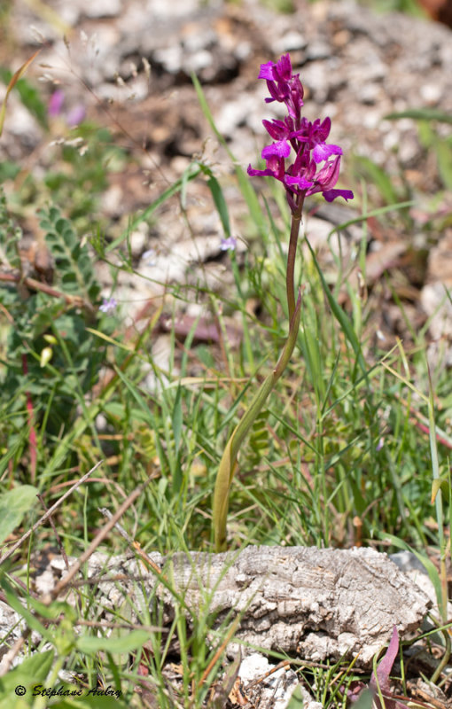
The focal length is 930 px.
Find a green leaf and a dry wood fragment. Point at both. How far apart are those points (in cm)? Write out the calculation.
Green leaf: pixel (339, 315), depth: about 44.3 cm
Dry wood fragment: pixel (280, 596), depth: about 41.1 cm
Difference in the image plane: about 12.8 cm
Depth difference = 44.3 - 41.1 = 3.2 cm
Distance = sqrt(difference in the image plane^2 + depth difference^2) = sqrt(12.8^2 + 3.2^2) = 13.2 cm
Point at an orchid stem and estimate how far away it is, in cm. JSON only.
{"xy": [260, 395], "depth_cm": 38.9}
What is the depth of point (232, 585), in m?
0.416
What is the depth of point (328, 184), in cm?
36.7
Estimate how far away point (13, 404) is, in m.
0.517
